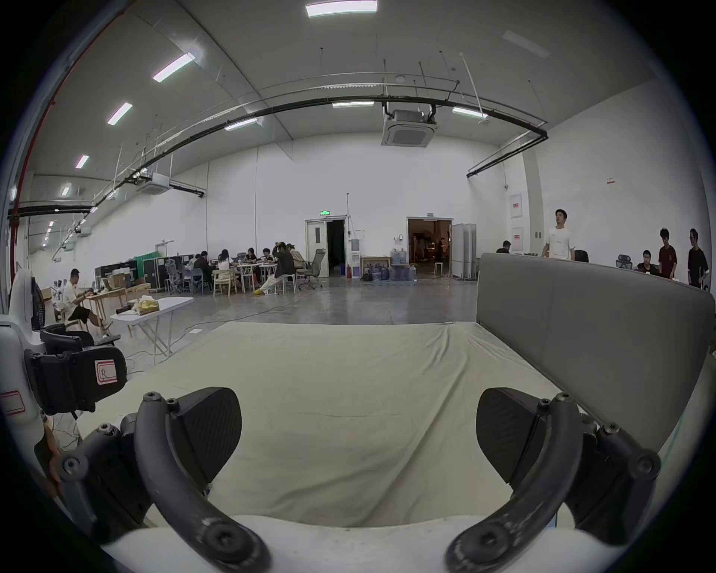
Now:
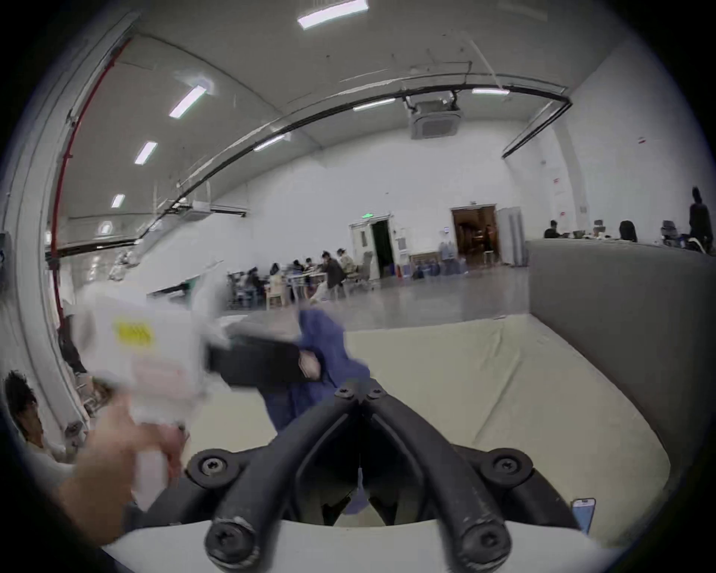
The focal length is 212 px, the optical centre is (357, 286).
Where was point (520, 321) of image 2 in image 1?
[467, 328]
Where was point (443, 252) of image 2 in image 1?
[394, 258]
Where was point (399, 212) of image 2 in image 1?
[356, 213]
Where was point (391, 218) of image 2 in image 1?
[348, 219]
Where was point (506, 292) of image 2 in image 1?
[452, 302]
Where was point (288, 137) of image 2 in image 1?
[260, 122]
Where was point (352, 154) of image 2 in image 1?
[320, 150]
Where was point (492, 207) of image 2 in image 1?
[449, 221]
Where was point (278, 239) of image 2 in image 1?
[232, 225]
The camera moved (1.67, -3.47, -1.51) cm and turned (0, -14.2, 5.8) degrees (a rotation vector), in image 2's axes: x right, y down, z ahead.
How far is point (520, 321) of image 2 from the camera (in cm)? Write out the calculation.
Same point in image 1: (467, 328)
Lens distortion: too large to triangulate
Estimated depth ≈ 109.1 cm
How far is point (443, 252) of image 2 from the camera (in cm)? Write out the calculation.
Same point in image 1: (394, 258)
Lens distortion: small
With the camera's turn undone = (394, 258) rotated by (0, 14.2, -5.8) degrees = (448, 249)
Shift in x = 448 − 443 = 5 px, too small to triangulate
Estimated depth ≈ 629.0 cm
